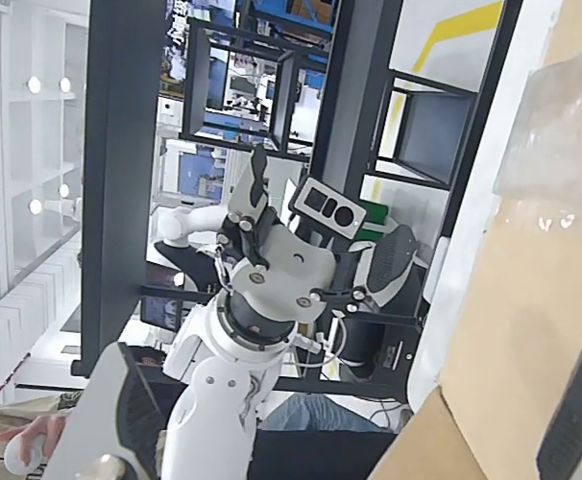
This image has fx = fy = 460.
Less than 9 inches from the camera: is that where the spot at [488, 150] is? no
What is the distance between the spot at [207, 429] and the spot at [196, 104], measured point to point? 52.4 inches or so.
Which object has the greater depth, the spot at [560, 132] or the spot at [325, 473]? The spot at [325, 473] is deeper.
